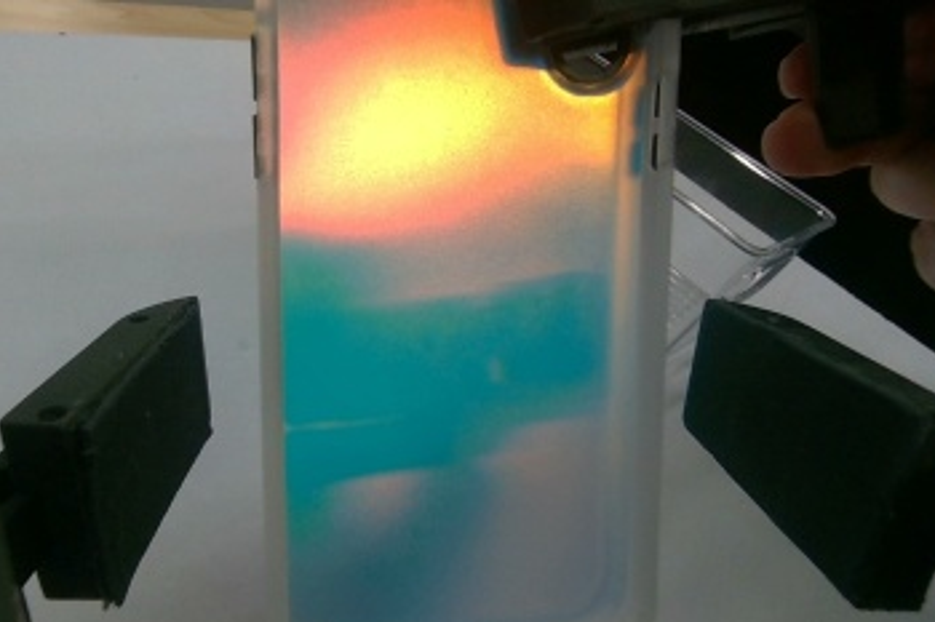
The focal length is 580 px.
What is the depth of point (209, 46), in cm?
37.4
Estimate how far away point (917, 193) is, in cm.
12.9
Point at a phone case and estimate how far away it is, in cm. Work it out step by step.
Position in the image: (463, 193)
Opposite edges: (263, 320), (663, 320)
Size in the image = 663 − 263 = 400 px
True size ≈ 6.7 cm
Distance = focal length × true size ÷ size in the image = 580 × 6.7 ÷ 400 = 9.7 cm
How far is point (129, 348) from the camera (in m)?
0.08
